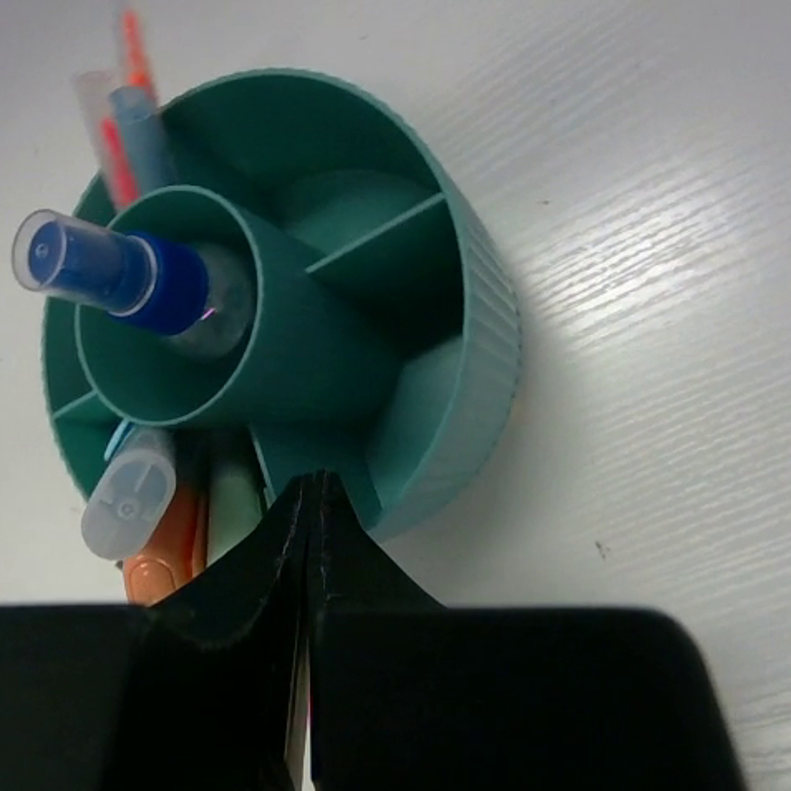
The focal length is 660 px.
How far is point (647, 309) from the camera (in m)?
0.225
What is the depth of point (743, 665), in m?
0.206
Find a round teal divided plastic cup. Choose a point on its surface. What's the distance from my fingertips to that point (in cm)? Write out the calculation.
Where the fingertips would meet: pixel (316, 487), depth: about 14.9 cm
Round teal divided plastic cup: pixel (375, 372), depth: about 21.3 cm
Forward = object depth - fingertip depth = 21.3 - 14.9 = 6.4 cm
Right of the fingertips: about 1.7 cm
Down from the fingertips: about -2.9 cm
Straight-line distance = sqrt(forward^2 + right^2 + down^2) = sqrt(6.4^2 + 1.7^2 + (-2.9)^2) = 7.2 cm
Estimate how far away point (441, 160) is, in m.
0.262
